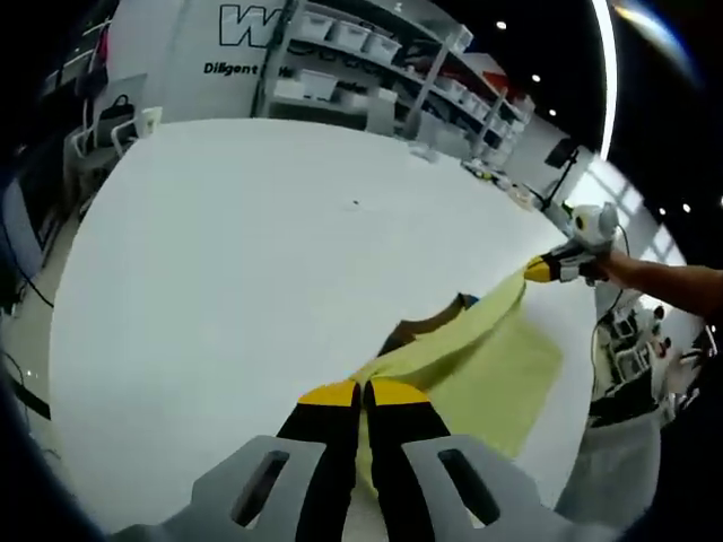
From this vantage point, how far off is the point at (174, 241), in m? 0.22 m.
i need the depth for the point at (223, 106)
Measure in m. 1.55 m.
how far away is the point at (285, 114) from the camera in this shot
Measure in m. 1.92 m.
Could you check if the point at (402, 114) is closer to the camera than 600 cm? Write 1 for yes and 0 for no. 1
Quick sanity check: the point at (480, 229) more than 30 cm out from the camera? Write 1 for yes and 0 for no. 1
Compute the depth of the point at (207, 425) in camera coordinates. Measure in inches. 5 in.
